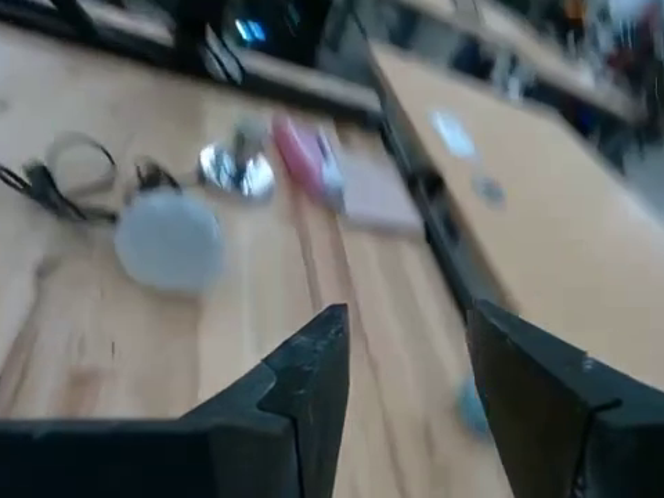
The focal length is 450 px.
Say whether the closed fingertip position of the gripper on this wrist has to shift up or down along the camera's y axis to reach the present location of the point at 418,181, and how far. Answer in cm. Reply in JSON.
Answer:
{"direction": "up", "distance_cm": 12.8}

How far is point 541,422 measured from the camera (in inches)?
2.62

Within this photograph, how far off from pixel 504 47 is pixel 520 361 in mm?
2566

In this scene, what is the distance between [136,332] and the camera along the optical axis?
38.4 cm

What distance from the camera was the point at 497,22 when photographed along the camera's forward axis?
96.50 inches

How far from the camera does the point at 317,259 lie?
533mm

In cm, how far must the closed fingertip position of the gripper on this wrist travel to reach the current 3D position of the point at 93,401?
30.7

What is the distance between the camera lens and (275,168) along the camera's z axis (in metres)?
0.640

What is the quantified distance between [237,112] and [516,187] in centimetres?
54.2

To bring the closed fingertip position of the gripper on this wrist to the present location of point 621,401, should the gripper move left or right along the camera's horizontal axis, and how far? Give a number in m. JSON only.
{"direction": "right", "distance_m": 0.021}

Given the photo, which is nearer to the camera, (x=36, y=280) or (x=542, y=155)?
(x=36, y=280)

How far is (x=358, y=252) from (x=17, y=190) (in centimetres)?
36.2

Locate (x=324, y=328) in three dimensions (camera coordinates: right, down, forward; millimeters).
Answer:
(-1, 15, 87)

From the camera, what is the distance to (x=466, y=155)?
2.897 ft

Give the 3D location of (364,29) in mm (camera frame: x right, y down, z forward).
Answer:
(206, -1369, 2798)

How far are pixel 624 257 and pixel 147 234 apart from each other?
835mm

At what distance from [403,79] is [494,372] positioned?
1093mm

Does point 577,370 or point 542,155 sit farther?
point 542,155

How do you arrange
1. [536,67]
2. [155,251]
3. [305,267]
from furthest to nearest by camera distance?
[536,67] > [305,267] > [155,251]

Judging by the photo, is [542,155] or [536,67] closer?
[542,155]

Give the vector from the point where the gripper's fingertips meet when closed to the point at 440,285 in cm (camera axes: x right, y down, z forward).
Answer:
(12.5, 2.9, 47.5)

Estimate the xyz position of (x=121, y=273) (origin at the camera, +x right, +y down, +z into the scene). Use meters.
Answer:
(-0.191, 0.022, 0.423)

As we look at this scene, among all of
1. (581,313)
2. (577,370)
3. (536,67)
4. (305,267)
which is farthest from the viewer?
(536,67)

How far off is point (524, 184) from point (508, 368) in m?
0.909

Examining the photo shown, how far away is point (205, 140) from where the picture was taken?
62.6cm

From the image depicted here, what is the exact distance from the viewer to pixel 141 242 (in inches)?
15.98

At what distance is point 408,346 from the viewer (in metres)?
0.485
